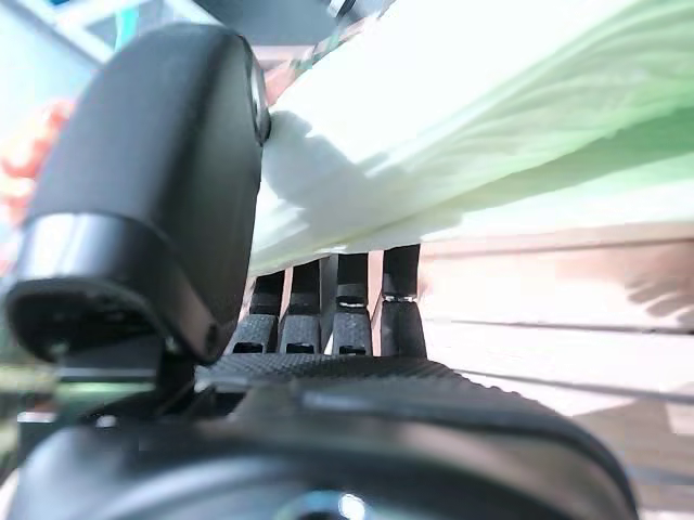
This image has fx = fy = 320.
viewer distance to the point at <67, 257> (cm) ... 4.1
the point at <104, 378> distance from viewpoint (cm) ... 4.8
d(the point at <497, 309>, the point at <97, 381>) (cm) ... 39.3
direct distance the point at <108, 340>–the point at <465, 322> (cm) ... 38.7
the point at <465, 322> z distance from camera (cm) ... 37.6
the point at <26, 166> compared to the point at <97, 381>, nearer ... point at <97, 381>
the point at <67, 257> → the point at <26, 166> length (cm) ... 41.3
